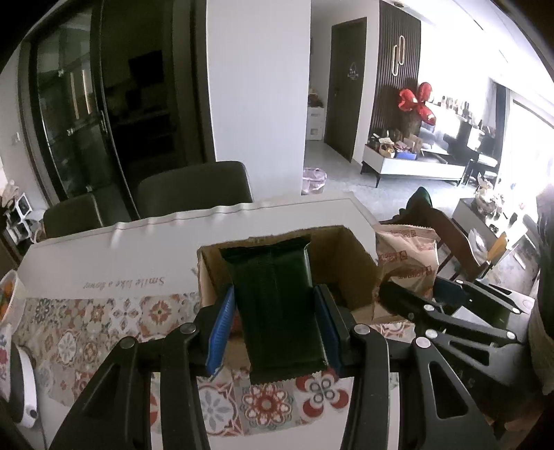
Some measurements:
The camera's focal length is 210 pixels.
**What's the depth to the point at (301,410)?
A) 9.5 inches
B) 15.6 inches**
A)

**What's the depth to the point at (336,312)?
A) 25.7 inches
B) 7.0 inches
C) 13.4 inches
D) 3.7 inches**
D)

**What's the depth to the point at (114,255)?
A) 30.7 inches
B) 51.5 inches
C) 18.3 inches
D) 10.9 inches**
C)

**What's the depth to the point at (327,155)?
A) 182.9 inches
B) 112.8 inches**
B)

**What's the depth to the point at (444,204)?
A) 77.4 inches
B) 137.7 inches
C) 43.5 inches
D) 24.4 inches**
A)

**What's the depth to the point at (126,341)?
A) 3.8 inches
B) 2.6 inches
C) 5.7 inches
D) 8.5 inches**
B)

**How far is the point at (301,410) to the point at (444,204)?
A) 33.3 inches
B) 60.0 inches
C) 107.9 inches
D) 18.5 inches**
C)

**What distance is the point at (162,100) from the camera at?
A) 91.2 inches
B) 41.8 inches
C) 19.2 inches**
B)

